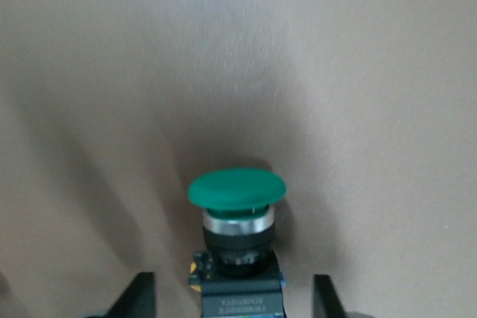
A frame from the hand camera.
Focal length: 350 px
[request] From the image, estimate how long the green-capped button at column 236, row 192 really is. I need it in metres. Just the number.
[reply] 0.037
